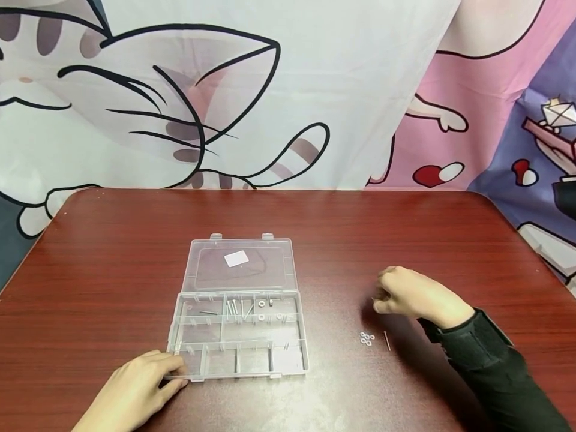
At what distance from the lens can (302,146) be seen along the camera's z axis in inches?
23.75

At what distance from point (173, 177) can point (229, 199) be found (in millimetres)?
136

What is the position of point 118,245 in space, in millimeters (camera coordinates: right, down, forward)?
(-325, 63, 531)

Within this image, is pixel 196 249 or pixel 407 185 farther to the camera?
pixel 407 185

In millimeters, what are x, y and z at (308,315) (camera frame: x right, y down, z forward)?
(33, 183, 478)

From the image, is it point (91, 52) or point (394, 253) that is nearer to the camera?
point (91, 52)

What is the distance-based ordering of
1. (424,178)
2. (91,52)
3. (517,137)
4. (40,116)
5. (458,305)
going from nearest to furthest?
(458,305) < (91,52) < (40,116) < (517,137) < (424,178)

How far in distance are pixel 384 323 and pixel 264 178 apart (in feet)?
1.339

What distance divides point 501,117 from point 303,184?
40.8 cm

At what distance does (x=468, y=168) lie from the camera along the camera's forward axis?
690 millimetres

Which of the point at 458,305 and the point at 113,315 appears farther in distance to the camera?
the point at 113,315

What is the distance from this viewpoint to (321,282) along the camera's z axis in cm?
53.0

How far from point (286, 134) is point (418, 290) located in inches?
15.24

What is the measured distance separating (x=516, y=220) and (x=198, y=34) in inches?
29.68

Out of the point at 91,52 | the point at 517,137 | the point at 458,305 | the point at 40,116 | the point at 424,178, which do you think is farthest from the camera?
the point at 424,178

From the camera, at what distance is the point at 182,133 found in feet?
1.802

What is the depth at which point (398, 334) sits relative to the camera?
46.4cm

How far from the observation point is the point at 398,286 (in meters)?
0.393

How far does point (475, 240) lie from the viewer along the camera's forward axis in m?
0.629

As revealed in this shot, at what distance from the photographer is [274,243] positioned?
1.870ft

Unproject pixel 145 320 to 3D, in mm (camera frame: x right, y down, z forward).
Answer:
(-226, 184, 441)

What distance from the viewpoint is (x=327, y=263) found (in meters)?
0.559

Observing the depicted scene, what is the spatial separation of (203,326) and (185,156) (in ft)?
1.232
